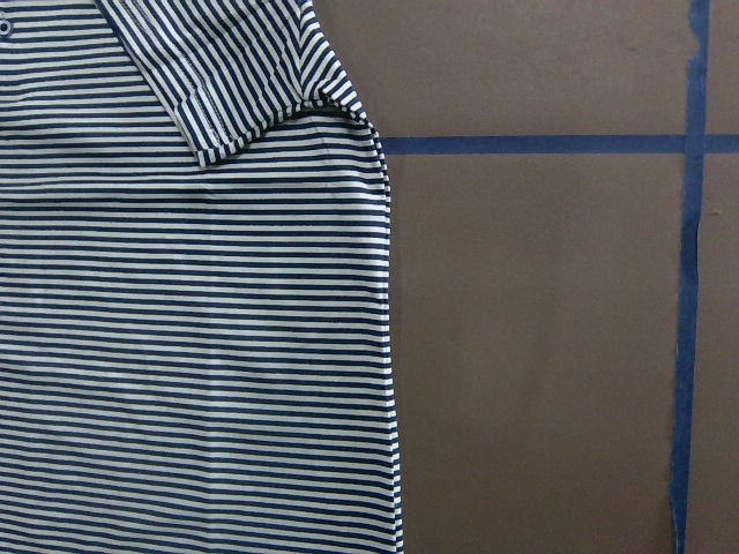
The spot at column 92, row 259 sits 32.8 centimetres from the camera.
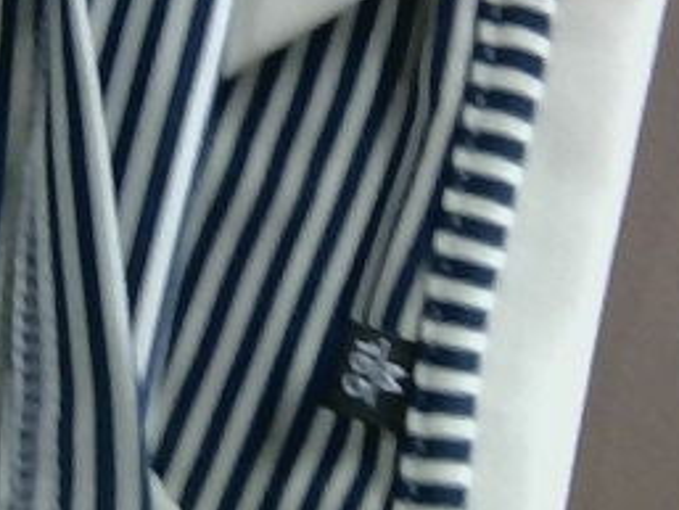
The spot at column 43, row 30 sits 17.4 centimetres from the camera.
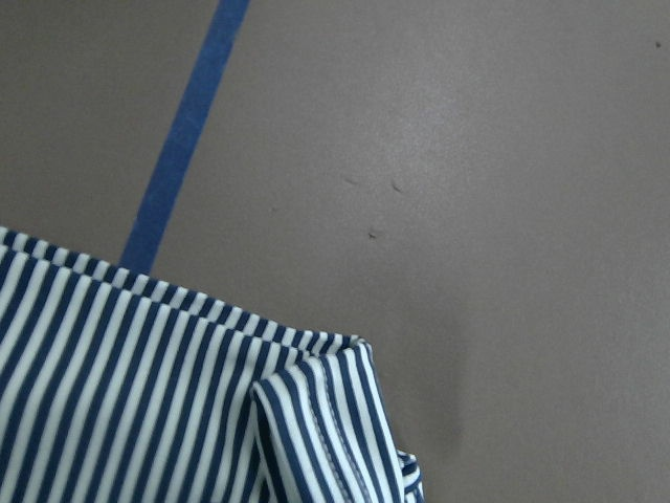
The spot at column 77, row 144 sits 15.4 centimetres from the camera.
